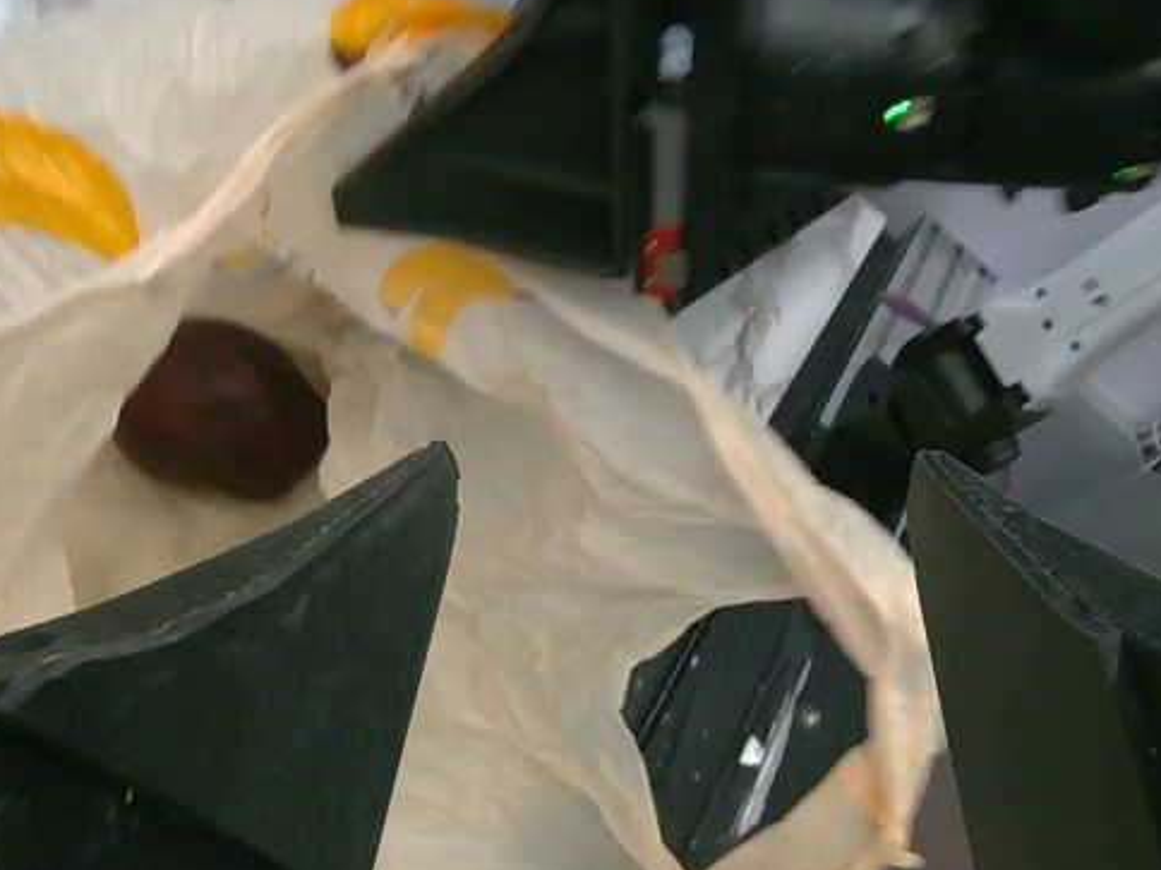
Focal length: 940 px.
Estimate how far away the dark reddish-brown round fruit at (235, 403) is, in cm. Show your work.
Physical size ≈ 7.0 cm
Opposite edges: (194, 486), (267, 340)
Apparent size = √((267 - 194)² + (486 - 340)²) = 163 px
Distance from the camera = focal length · physical size / apparent size = 940 · 7.0 / 163 = 40.4 cm
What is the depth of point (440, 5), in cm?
21.1
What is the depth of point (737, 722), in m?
0.492
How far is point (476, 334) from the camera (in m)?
0.265
